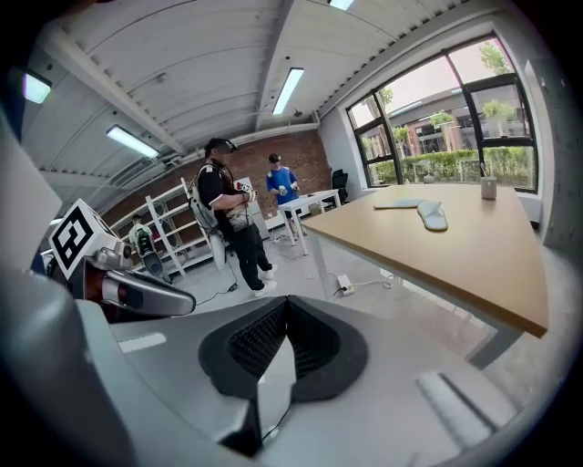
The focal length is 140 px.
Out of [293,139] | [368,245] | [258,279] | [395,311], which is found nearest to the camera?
[368,245]

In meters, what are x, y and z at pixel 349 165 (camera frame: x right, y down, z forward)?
(1.510, -1.615, 3.141)

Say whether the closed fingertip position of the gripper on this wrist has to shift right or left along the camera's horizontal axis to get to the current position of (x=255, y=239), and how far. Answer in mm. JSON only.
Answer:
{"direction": "left", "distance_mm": 301}

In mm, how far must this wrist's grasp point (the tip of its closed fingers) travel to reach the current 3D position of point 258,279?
1336

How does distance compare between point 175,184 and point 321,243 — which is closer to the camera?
point 321,243

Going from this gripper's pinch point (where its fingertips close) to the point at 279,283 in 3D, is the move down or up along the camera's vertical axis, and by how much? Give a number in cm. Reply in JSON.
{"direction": "down", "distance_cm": 55.7}

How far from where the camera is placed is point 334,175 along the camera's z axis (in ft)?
10.59

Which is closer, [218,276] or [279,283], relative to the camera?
[279,283]

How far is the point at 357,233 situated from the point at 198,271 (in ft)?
10.31

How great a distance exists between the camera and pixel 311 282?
1344 millimetres

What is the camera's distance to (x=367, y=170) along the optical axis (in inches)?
116.94

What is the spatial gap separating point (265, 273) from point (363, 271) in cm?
109.8

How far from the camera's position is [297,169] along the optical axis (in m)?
3.61

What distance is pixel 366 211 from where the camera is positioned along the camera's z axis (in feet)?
2.16

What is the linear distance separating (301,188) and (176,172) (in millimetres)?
3296

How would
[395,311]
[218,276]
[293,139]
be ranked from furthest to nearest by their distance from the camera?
[293,139]
[218,276]
[395,311]

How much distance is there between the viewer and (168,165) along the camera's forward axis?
8.004ft

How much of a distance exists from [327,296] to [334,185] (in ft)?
9.53

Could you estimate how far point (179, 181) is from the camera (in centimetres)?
275.9

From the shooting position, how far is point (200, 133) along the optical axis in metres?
2.30

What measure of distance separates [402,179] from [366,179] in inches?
37.58

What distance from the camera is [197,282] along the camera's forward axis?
209.2 cm

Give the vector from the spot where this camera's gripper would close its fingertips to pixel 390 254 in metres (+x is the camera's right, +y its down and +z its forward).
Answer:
(0.263, 0.012, 0.196)

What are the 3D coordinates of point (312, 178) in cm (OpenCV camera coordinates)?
(66.8, -146.5, 378.1)

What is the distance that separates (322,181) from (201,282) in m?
3.87

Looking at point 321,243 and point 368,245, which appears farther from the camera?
point 321,243

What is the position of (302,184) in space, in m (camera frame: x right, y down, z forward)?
(0.372, -1.254, 3.745)
